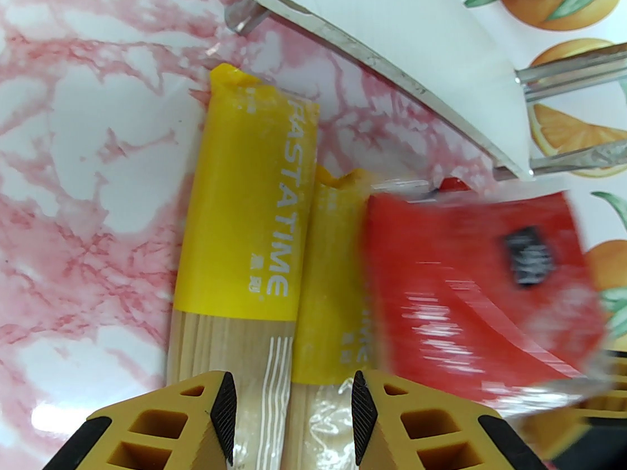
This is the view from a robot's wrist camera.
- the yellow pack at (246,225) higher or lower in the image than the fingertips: higher
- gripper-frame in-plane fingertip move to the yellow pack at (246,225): 1.5 cm left, 2.9 cm down
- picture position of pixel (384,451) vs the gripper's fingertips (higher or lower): lower
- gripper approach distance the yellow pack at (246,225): 12.6 cm
